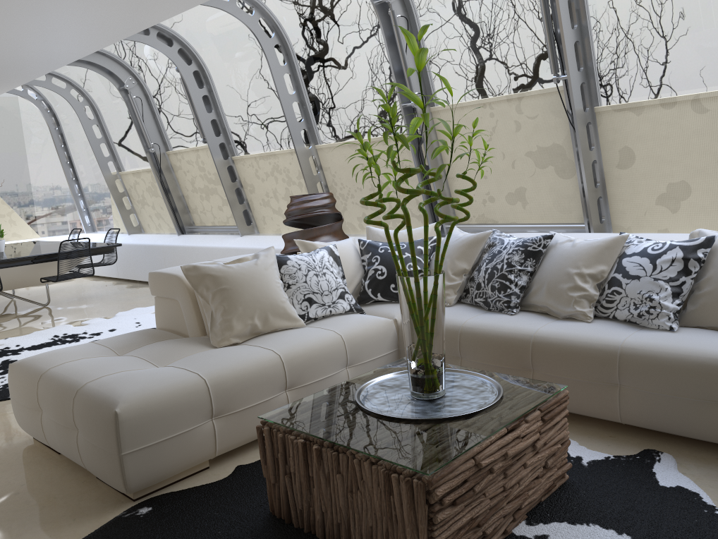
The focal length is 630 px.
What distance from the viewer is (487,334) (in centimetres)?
351

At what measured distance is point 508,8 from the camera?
15.8 ft

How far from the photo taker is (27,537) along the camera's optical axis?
2.55 m

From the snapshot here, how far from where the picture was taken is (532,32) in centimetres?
478

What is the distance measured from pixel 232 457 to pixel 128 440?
2.10 feet

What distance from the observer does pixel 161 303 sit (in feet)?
13.5

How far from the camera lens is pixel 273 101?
22.9 feet

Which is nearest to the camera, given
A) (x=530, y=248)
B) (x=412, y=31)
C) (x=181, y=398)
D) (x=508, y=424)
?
(x=508, y=424)

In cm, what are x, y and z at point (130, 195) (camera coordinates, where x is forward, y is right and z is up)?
(1006, -368, 119)

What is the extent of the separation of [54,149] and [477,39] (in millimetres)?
8536

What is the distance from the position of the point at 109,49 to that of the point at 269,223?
3.03m

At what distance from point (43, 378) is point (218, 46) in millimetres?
4928

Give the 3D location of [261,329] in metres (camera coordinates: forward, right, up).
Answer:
(3.63, -0.57, -0.35)

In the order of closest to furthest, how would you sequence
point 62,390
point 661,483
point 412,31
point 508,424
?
point 508,424 < point 661,483 < point 62,390 < point 412,31

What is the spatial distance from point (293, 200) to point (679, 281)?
3612 mm

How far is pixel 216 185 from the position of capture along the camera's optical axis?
328 inches

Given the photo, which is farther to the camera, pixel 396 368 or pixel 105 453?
pixel 396 368

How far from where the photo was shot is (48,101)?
10.4m

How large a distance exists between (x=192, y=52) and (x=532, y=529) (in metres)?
6.68

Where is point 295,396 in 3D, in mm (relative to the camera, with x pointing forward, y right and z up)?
(3343, -338, -681)

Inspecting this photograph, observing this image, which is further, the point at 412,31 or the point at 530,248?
the point at 412,31

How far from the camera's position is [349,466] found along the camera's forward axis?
2.19m
